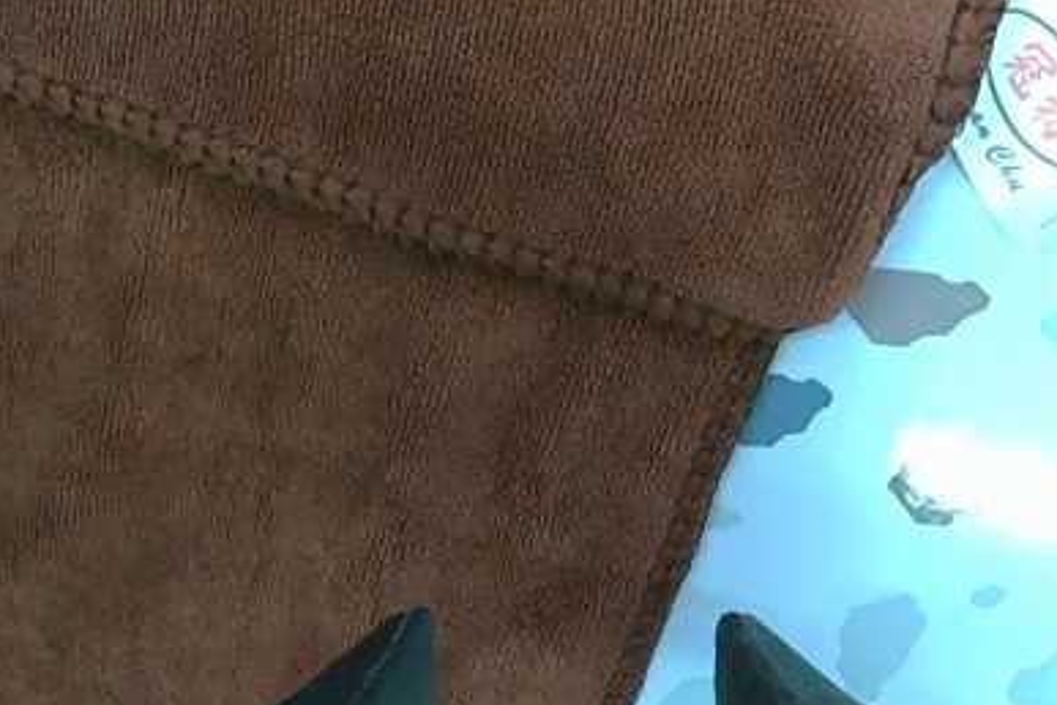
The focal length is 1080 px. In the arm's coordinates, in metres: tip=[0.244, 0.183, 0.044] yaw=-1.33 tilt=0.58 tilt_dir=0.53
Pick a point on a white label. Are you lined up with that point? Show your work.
White label: at (1047, 146)
Where the gripper would land: (609, 558)
Gap right in the image ≈ 0.061 m
Gap up in the image ≈ 0.065 m
Image right, in the arm's axes = (cos(yaw), sin(yaw)) = (cos(-1.33), sin(-1.33)) = (0.238, -0.971)
Image up, in the arm's axes = (-sin(yaw), cos(yaw)) = (0.971, 0.238)
Move = gap right × image right + gap up × image up = 0.061 × (0.238, -0.971) + 0.065 × (0.971, 0.238) = (0.078, -0.044) m
New position = tip + move = (0.244, 0.183) + (0.078, -0.044) = (0.322, 0.139) m
Length of the move = √(0.078² + (-0.044)²) = 0.090 m
Lined up (within 0.02 m)? 0.090 ≥ 0.02, so no
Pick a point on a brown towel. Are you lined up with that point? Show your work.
Brown towel: at (236, 250)
Where the gripper would land: (609, 558)
Gap right in the image ≈ -0.060 m
Gap up in the image ≈ 0.050 m
Image right, in the arm's axes = (cos(yaw), sin(yaw)) = (cos(-1.33), sin(-1.33)) = (0.238, -0.971)
Image up, in the arm's axes = (-sin(yaw), cos(yaw)) = (0.971, 0.238)
Move = gap right × image right + gap up × image up = -0.060 × (0.238, -0.971) + 0.050 × (0.971, 0.238) = (0.034, 0.070) m
New position = tip + move = (0.244, 0.183) + (0.034, 0.070) = (0.278, 0.253) m
Length of the move = √(0.034² + 0.070²) = 0.078 m
Lined up (within 0.02 m)? 0.078 ≥ 0.02, so no
